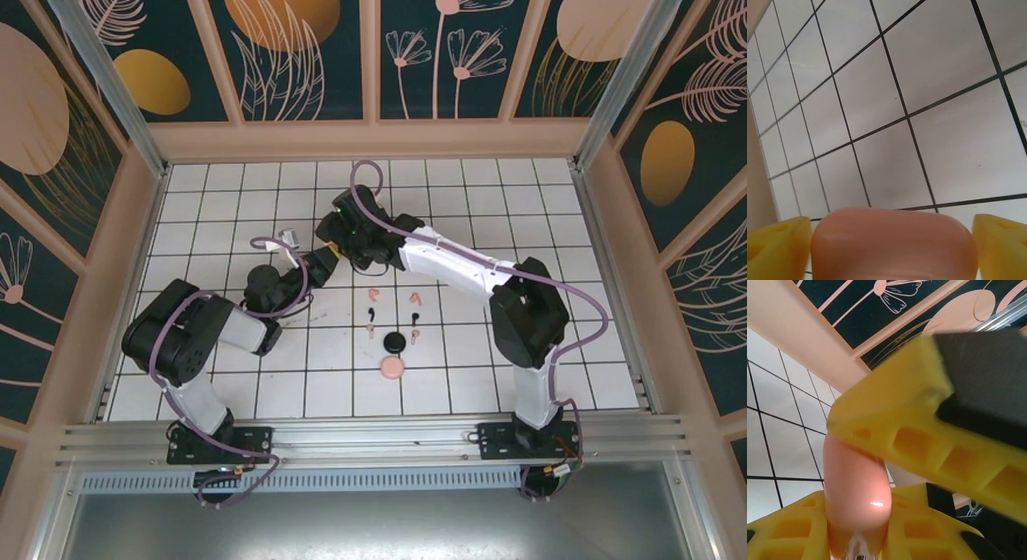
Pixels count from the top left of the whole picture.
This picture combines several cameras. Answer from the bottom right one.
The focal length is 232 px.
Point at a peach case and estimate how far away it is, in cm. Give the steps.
Position in the image: (855, 484)
Endpoints: (825, 496), (891, 495)
Apparent span = sqrt((891 - 825)^2 + (496 - 495)^2) = 66 px
Actual span: about 2.0 cm
Depth = focal length * actual span / apparent span = 232 * 2.0 / 66 = 7.0 cm
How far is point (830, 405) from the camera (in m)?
0.581
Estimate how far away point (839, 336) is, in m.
0.572
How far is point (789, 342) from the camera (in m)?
0.523
